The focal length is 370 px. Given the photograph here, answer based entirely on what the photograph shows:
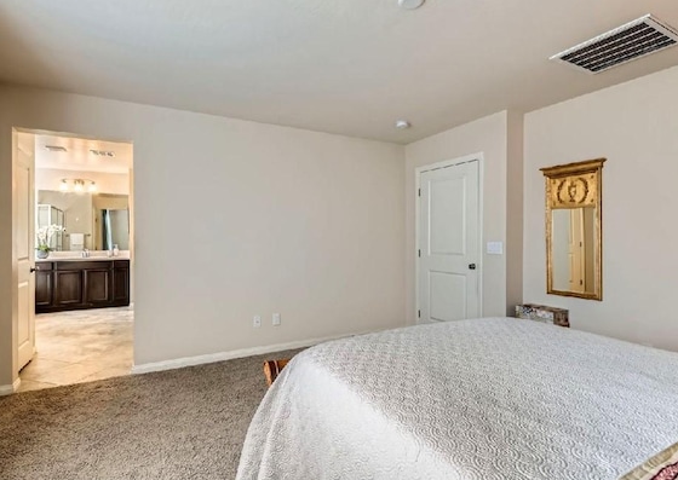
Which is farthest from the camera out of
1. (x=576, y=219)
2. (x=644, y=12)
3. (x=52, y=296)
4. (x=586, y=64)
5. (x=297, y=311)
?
(x=52, y=296)

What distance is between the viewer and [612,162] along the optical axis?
3.05 meters

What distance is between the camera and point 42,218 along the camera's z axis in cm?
645

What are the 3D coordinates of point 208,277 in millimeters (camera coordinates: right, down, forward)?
(-1279, 366, 3650)

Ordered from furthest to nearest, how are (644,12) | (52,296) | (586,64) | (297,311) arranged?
1. (52,296)
2. (297,311)
3. (586,64)
4. (644,12)

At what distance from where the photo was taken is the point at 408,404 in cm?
116

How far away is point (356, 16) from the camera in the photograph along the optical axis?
78.9 inches

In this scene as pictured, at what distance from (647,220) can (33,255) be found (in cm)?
536

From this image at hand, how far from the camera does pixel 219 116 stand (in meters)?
3.67

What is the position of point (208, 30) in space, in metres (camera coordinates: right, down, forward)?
(-0.75, -1.21, 2.12)

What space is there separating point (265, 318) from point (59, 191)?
523 centimetres

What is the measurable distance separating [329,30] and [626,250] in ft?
9.06

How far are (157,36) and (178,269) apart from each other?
2.04 meters

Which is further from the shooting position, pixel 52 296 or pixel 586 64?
pixel 52 296

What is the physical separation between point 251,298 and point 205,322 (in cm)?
50

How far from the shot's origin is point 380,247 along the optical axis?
4.68 m

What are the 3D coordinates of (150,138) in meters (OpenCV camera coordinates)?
(-1.73, -0.94, 3.39)

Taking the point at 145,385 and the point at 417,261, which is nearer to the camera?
the point at 145,385

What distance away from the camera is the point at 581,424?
105 centimetres

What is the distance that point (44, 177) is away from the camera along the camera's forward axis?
6.45m

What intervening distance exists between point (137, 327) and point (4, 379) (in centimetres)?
96

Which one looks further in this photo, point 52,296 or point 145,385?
point 52,296

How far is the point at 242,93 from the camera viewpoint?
3084mm
